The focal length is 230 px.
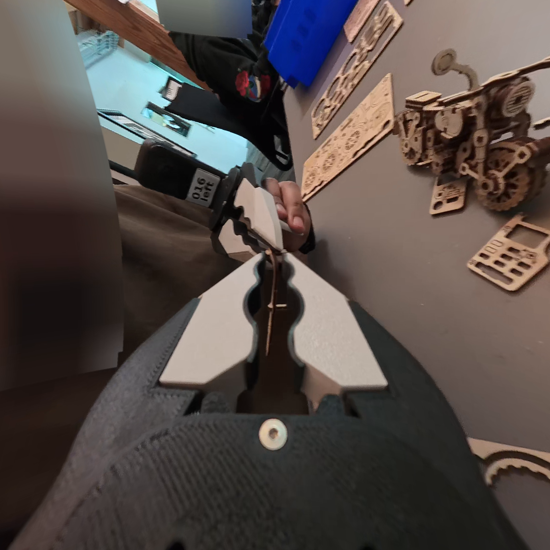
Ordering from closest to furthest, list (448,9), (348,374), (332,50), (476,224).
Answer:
(348,374)
(476,224)
(448,9)
(332,50)

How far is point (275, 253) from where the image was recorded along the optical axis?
0.155 metres

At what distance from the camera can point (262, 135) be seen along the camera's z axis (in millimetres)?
1139

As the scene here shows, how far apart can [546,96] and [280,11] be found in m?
0.655

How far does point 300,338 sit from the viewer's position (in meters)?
0.077

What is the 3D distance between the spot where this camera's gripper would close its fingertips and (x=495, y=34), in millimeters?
240

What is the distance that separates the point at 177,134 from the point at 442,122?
492.4 cm

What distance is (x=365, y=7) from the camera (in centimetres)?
37.4

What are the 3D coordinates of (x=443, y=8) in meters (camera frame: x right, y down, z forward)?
(0.168, -0.266, 0.230)

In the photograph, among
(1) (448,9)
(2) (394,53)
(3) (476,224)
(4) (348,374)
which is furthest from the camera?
(2) (394,53)

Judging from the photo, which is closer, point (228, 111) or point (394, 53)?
point (394, 53)

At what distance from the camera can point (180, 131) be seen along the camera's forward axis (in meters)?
4.089

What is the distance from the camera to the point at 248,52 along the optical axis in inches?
36.53

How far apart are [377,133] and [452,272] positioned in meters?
0.189

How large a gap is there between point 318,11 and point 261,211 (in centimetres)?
50.2

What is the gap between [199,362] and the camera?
69 mm

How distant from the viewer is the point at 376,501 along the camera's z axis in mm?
41

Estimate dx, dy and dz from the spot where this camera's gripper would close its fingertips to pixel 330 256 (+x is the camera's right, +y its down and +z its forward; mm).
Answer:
(66, -8, 122)

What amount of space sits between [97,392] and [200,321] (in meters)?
0.197

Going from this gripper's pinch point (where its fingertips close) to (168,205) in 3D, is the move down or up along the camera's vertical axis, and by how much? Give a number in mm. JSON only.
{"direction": "up", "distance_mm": 96}

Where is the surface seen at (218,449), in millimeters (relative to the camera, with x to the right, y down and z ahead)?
(-12, 36, 47)

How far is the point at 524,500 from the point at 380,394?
0.115m

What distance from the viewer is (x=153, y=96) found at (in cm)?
419.8

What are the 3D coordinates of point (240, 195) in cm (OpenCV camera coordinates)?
(-3.1, -7.2, 20.7)

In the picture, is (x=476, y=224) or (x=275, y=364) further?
(x=275, y=364)

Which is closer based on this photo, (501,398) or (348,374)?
(348,374)

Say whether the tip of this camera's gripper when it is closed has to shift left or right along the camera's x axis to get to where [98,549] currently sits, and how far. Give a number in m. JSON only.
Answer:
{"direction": "left", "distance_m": 0.028}
